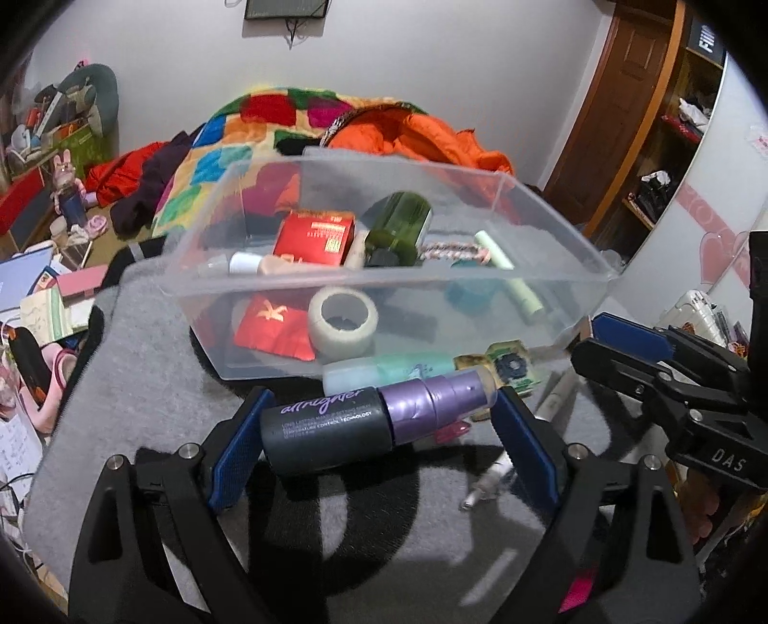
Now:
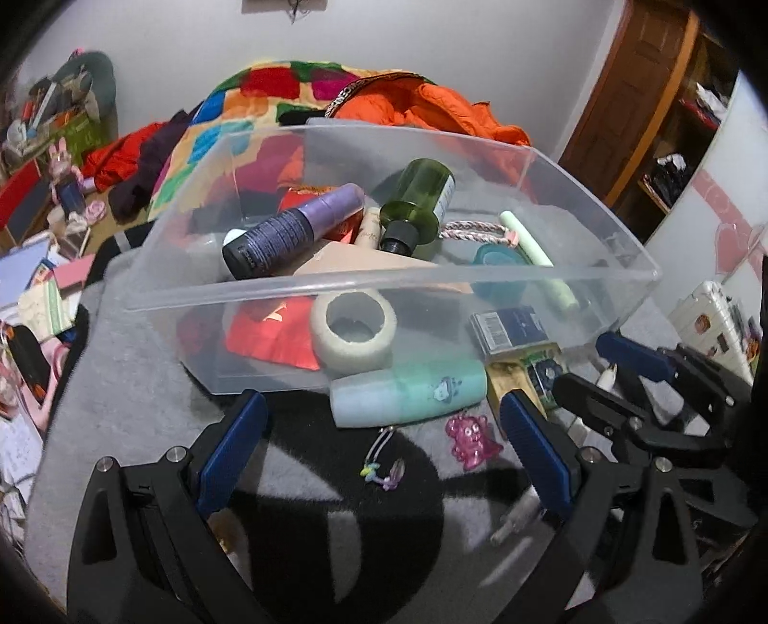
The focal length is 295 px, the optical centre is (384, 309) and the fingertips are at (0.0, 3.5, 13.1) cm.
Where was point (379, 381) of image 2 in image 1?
[363, 365]
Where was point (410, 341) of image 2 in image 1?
[389, 339]
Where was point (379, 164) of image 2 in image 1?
[368, 192]
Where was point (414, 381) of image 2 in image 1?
[392, 366]
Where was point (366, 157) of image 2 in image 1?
[356, 184]
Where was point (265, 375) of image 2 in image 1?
[268, 365]
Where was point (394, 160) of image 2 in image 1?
[382, 188]
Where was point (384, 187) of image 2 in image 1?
[371, 212]
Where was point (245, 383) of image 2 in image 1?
[251, 372]
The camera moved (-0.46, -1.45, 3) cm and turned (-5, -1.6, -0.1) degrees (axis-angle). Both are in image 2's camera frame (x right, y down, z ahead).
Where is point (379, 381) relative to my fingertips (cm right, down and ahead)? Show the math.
Match in image 1: (363, 365)
Lens distortion: small
Corrected for the turn = (363, 365) rotated by (5, 1.6, 0.1) degrees = (371, 339)
Parallax in y = 339 - 381 = -42 px
Pixels from centre = 339 - 309 = 30 px
Depth = (focal length · move down - pixels from centre · move ahead) / parallax = (295 · (-1.45) - 30 · 3) / (-42) = (-427.75 - 90) / (-42) = -517.75 / (-42) = 12.3 cm
Right of the camera = (x - centre x) · depth / focal length = (379 - 384) · 12.3 / 295 = -0.2 cm
Down from the camera = (y - centre y) · depth / focal length = (381 - 309) · 12.3 / 295 = 3.0 cm
Offset = (right, down, depth) - fingertips = (-0.2, 3.0, 12.3) - (0.0, 3.5, 13.1) = (-0.2, -0.5, -0.8) cm
Between the fingers? yes
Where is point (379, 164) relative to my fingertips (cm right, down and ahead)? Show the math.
Match in image 1: (368, 192)
Lens distortion: small
Corrected for the turn = (368, 192) rotated by (5, 1.6, 0.1) degrees = (376, 161)
Parallax in x = 376 - 379 = -3 px, too small to triangulate
Depth ≈ 20.4 cm
Right of the camera ≈ -0.3 cm
Down from the camera ≈ -10.9 cm
Offset = (right, down, depth) - fingertips = (-0.3, -10.9, 20.4) - (0.0, 3.5, 13.1) = (-0.3, -14.4, 7.3) cm
Between the fingers? no
